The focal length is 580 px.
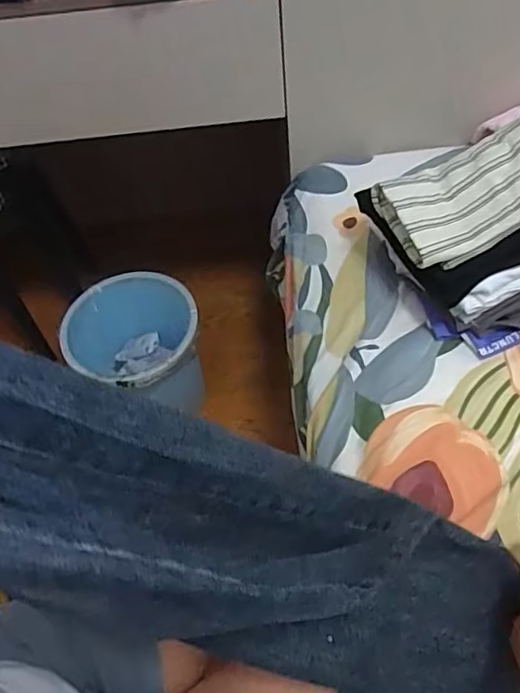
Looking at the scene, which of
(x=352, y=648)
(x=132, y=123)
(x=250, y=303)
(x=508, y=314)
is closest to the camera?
(x=352, y=648)

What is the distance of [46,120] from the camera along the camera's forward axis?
0.803 metres

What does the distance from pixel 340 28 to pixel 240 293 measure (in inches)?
27.22

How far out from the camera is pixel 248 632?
0.421m

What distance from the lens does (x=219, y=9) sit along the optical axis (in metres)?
0.694

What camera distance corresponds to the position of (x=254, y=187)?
1.150 meters

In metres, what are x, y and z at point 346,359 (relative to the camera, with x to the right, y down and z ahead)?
(0.099, 0.013, 0.654)

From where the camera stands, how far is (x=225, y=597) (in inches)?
11.18

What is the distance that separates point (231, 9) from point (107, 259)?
79.9cm

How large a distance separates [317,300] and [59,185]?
695 mm

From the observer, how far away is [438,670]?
0.440m

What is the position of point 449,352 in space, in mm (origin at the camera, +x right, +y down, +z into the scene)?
(211, 5, 637)

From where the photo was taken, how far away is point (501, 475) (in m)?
0.554

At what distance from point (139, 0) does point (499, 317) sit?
1.848ft

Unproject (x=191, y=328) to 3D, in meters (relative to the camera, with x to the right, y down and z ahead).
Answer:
(-0.122, -0.035, 1.038)

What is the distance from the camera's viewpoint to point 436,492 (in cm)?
56.0

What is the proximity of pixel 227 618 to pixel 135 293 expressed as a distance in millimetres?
845

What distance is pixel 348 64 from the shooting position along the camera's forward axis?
827 mm

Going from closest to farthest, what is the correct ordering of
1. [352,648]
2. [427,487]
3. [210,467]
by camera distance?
[210,467] < [352,648] < [427,487]

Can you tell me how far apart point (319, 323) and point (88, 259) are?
0.829m

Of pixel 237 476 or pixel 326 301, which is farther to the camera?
pixel 326 301

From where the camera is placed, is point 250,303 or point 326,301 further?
point 250,303

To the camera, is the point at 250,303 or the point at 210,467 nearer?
the point at 210,467
